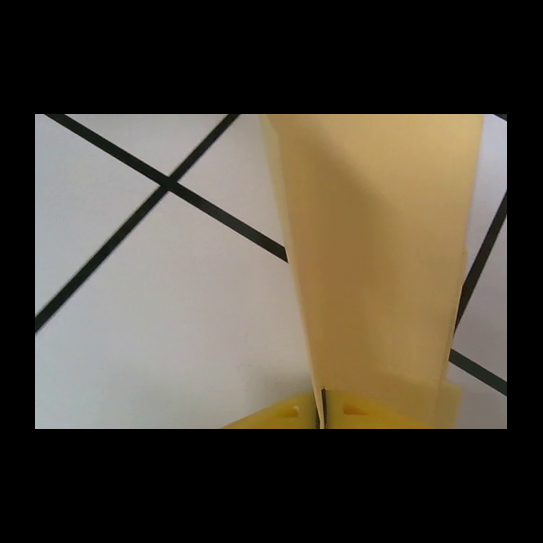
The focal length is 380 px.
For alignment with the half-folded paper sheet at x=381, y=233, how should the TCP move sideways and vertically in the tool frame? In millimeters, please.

right by 20 mm, then up by 30 mm

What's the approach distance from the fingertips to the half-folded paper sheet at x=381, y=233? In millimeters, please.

47 mm

